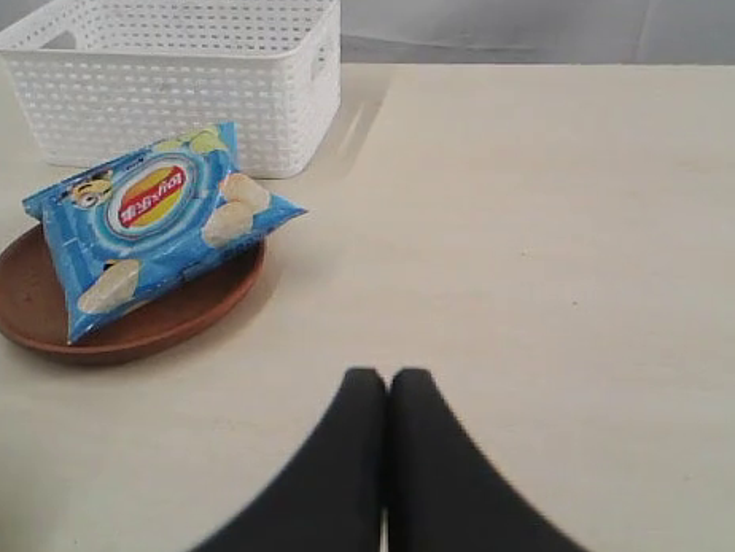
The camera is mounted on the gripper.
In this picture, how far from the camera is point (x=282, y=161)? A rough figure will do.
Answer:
About 20 inches.
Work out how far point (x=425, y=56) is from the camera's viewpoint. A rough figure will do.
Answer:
Around 41 inches.
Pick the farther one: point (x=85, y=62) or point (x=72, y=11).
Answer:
Probably point (x=72, y=11).
